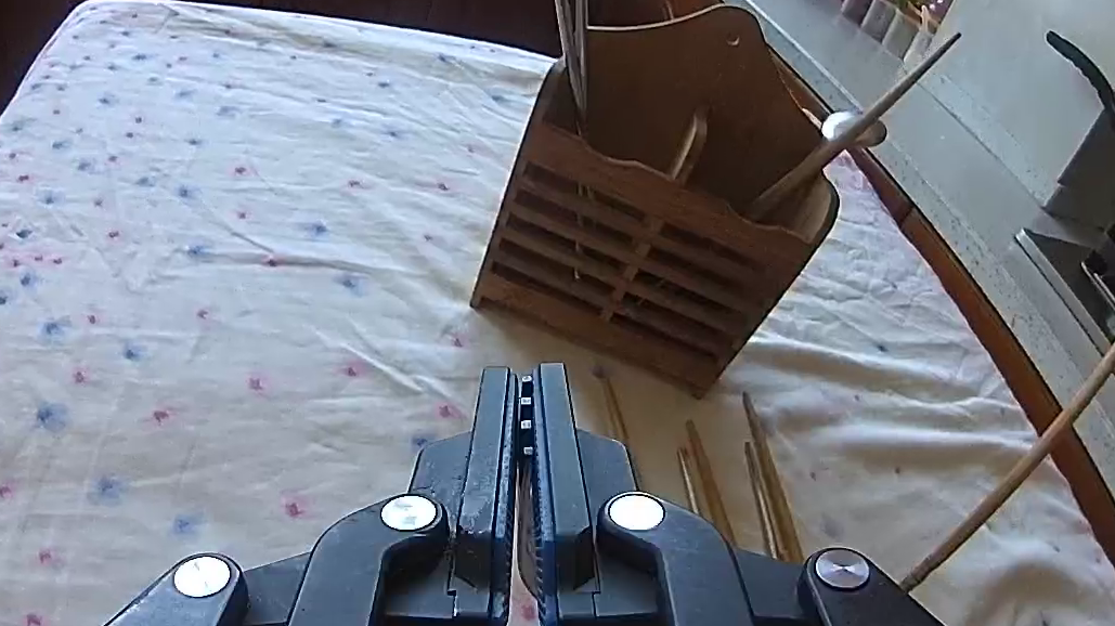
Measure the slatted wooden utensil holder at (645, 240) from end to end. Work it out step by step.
True size ≈ 19.2 cm
Edge pixels: (606, 354), (745, 10)
Size in the image = √((745 − 606)² + (354 − 10)²) = 371 px
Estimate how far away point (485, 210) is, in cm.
42.6
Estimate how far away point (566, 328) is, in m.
0.35
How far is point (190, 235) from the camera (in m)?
0.33
